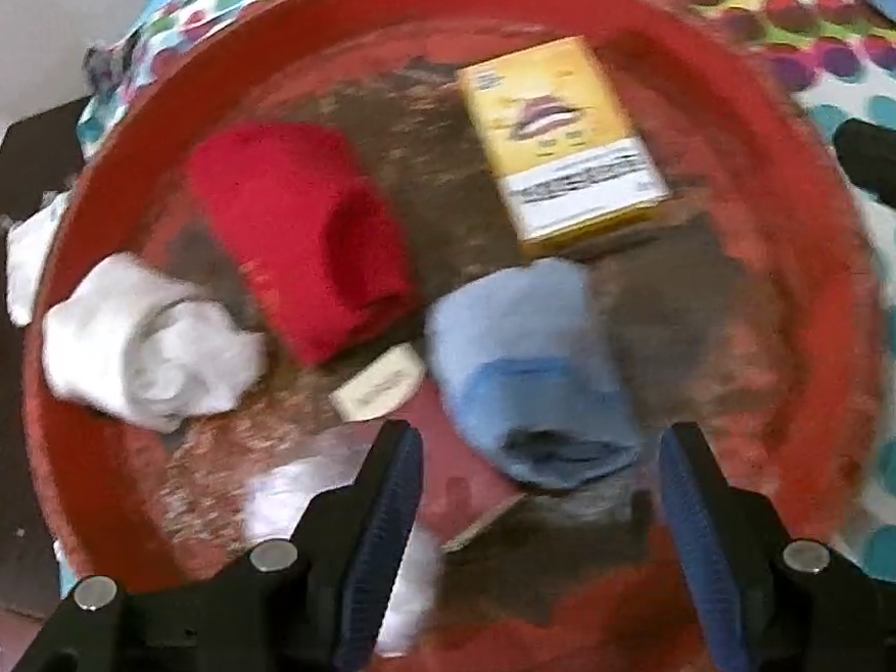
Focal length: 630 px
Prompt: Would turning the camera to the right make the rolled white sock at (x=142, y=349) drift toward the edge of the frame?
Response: yes

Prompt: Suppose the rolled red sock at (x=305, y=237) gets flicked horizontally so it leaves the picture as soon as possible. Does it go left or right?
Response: left

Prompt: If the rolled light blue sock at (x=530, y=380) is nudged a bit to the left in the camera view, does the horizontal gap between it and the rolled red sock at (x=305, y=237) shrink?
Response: yes

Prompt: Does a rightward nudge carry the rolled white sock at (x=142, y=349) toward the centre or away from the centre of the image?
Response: toward the centre

